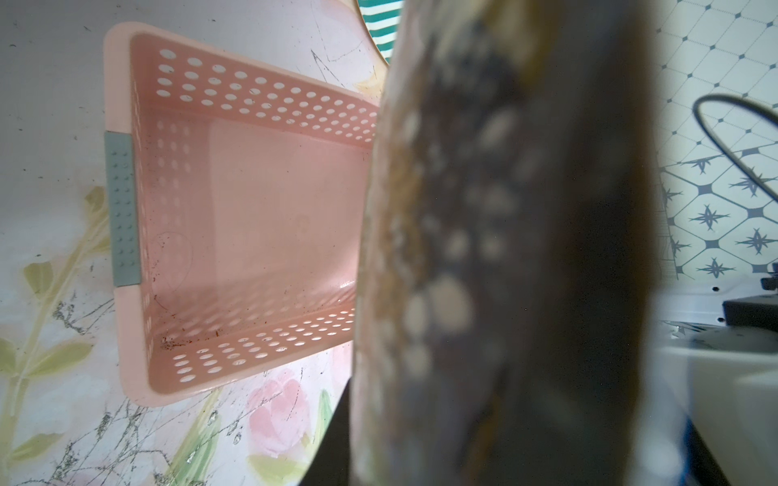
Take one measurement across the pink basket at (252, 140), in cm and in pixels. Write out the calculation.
Physical size: about 20.9 cm
Opposite edges: (240, 56), (245, 376)
Size in the image = sqrt((245 - 240)^2 + (376 - 56)^2) = 320 px
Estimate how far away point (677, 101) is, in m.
0.497
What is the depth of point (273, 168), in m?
0.285
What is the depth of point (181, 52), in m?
0.180
